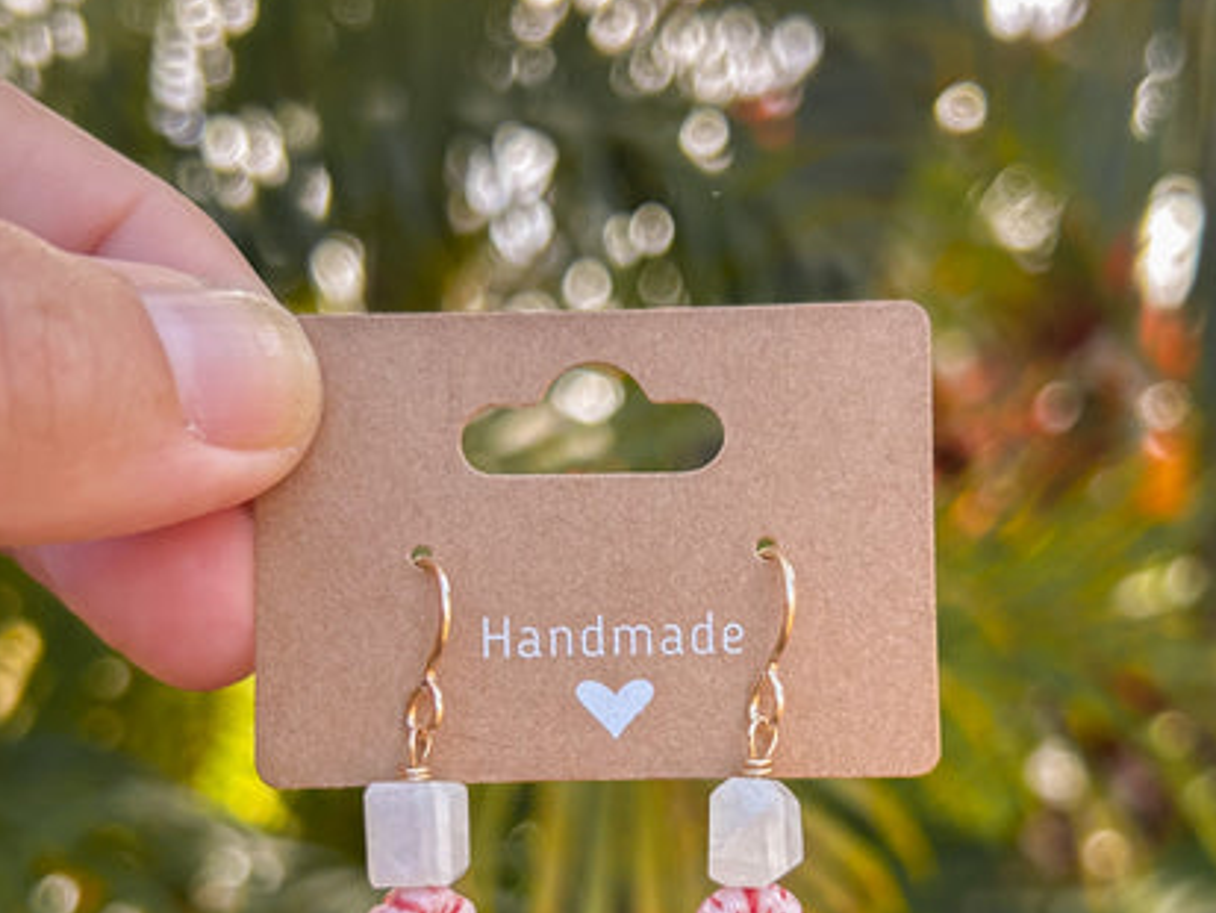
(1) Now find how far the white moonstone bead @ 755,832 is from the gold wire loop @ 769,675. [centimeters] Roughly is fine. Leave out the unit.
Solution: 1
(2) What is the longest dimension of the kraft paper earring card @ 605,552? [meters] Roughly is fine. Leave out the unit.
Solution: 0.05
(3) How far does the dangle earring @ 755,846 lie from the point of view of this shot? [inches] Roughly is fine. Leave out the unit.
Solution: 6
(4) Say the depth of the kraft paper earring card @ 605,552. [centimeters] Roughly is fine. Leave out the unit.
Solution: 17
